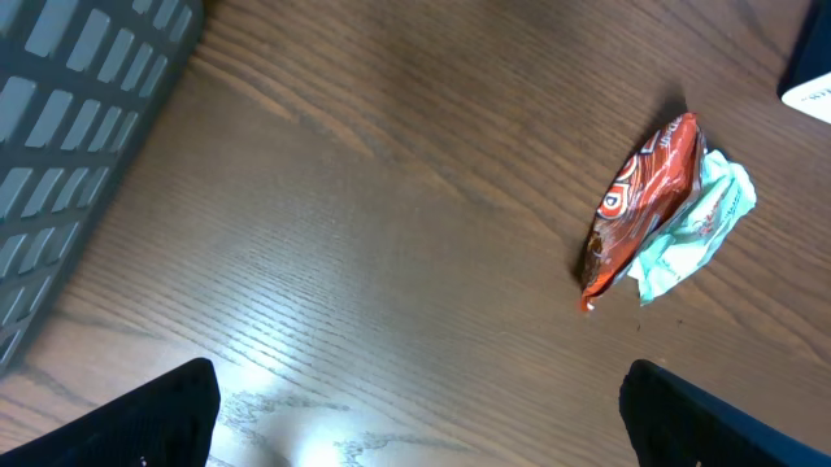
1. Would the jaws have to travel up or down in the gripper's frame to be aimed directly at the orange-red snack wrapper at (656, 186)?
down
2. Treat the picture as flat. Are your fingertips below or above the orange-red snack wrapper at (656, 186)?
below
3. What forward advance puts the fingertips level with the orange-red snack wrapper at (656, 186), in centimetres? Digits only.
22.5
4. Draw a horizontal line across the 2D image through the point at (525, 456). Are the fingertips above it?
yes
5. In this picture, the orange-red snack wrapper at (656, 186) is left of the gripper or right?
right
